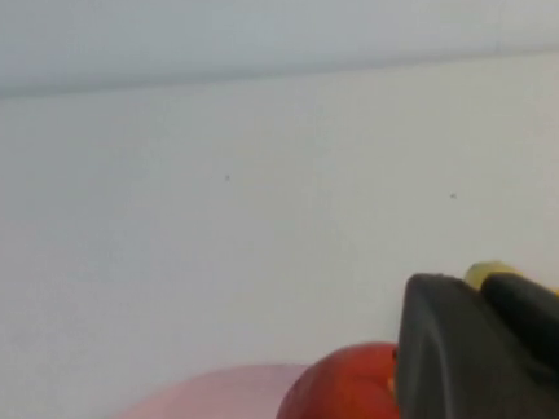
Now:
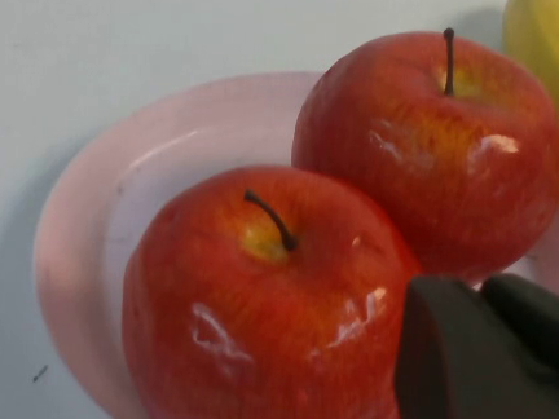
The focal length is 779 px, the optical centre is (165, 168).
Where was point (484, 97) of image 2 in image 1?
hidden
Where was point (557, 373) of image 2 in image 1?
on the gripper
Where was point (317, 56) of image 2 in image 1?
[293, 341]
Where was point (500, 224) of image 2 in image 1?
out of view
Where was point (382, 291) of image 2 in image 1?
out of view
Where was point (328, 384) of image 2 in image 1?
out of view
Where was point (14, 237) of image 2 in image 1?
out of view
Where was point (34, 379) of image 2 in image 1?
out of view
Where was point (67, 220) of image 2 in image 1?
out of view
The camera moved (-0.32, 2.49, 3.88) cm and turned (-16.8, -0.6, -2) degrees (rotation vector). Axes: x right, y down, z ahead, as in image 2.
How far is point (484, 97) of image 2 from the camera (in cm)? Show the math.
Same point in image 1: hidden, so can't triangulate
Depth by eye: about 22.3 cm
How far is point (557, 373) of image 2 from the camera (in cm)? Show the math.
Same point in image 1: it moves with the camera, so can't triangulate
Depth by eye: about 8.3 cm
